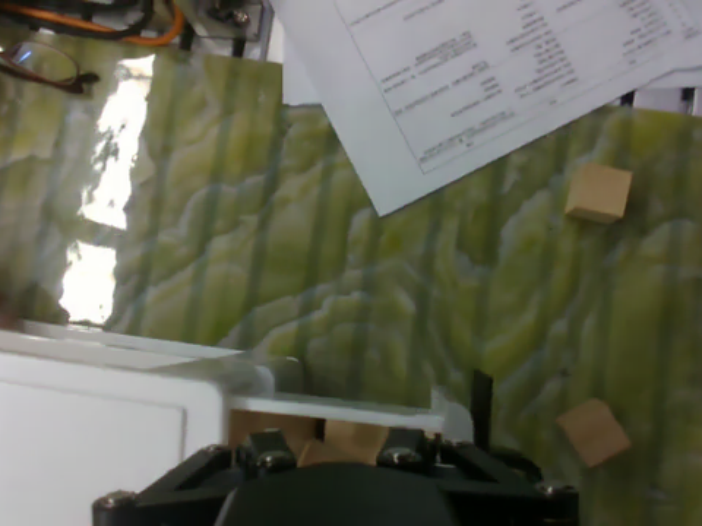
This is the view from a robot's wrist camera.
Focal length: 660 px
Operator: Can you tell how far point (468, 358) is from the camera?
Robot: approx. 440mm
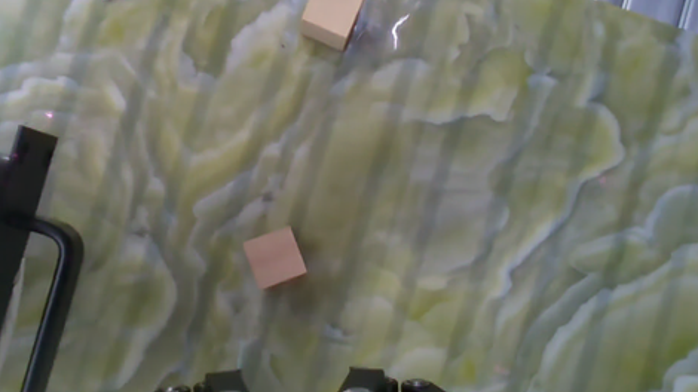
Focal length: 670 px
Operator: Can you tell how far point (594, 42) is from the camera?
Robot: approx. 442mm
